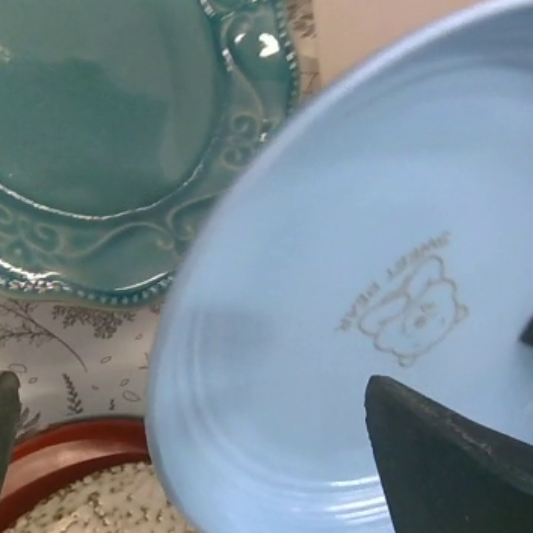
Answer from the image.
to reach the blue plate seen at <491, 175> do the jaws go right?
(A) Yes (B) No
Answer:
(A) Yes
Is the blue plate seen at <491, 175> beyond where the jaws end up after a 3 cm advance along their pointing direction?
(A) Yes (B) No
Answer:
(A) Yes
